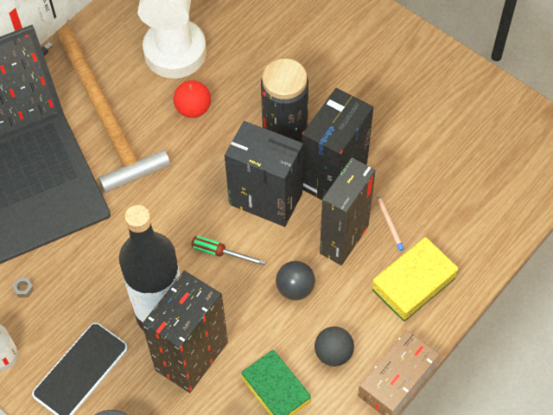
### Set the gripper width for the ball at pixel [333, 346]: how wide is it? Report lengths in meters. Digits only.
0.05

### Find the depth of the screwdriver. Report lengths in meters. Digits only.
1.73

